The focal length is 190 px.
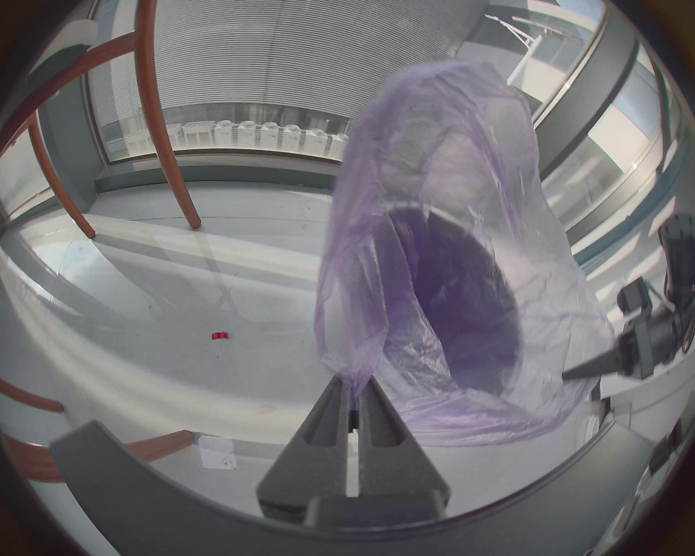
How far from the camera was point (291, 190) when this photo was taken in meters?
0.475

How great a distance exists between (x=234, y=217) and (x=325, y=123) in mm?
343

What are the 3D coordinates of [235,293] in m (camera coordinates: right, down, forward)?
(-0.209, 0.029, 0.315)

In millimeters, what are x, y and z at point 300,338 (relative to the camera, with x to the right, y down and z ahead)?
(-86, 107, 318)

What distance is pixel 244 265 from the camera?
344 millimetres

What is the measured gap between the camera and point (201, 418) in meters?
0.205

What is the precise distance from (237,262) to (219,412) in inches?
10.73

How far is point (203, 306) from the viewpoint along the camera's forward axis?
0.285 metres

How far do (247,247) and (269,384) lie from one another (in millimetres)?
268

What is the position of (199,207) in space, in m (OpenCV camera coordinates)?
(-0.360, -0.169, 0.364)

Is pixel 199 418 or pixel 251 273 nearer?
pixel 199 418

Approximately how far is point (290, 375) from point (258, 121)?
23.20 inches

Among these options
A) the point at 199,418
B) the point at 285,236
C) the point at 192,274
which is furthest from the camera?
the point at 285,236

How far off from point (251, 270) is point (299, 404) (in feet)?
0.844

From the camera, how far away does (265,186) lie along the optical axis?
1.491 ft

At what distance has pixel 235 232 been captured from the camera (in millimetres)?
369

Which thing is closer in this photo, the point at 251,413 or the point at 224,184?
the point at 251,413

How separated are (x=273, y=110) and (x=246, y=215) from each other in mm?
281

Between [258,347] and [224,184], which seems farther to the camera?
[224,184]

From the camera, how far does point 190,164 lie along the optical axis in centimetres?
35.2

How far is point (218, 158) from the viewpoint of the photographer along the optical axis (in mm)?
391

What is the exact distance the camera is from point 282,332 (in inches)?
12.34

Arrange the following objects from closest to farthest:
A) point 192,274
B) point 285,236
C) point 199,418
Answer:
point 199,418, point 192,274, point 285,236
